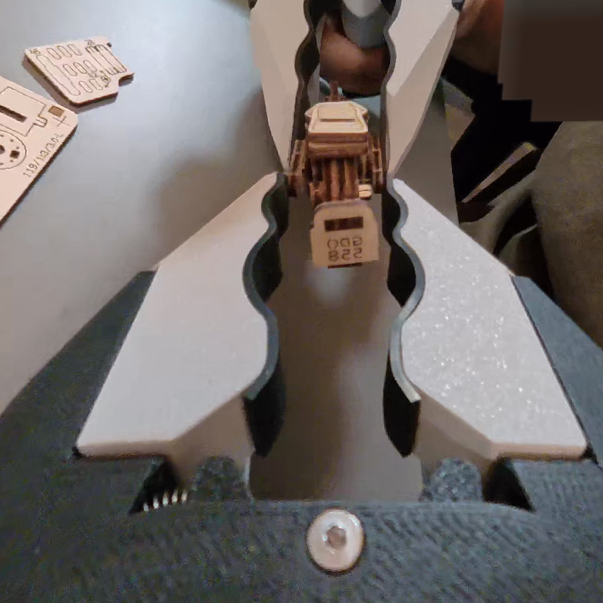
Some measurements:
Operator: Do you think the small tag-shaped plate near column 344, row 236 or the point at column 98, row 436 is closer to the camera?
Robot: the point at column 98, row 436
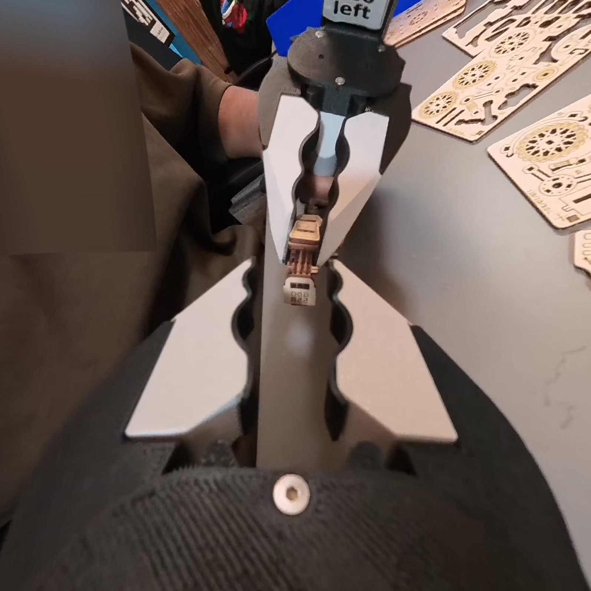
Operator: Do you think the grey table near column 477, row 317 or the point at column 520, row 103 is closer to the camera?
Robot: the grey table near column 477, row 317
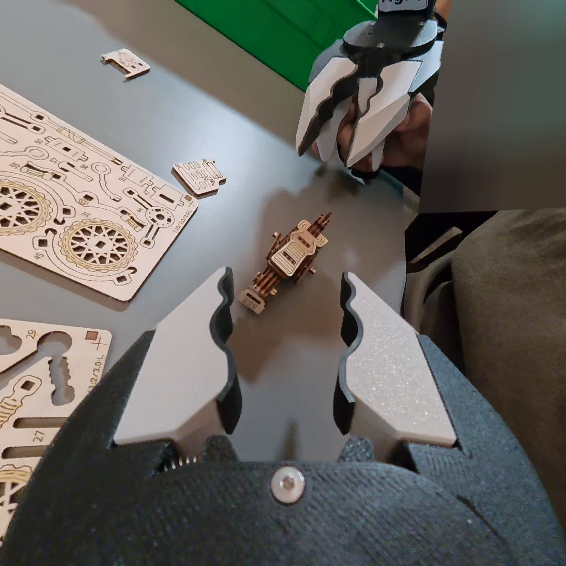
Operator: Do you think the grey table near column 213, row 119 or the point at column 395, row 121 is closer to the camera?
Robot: the point at column 395, row 121
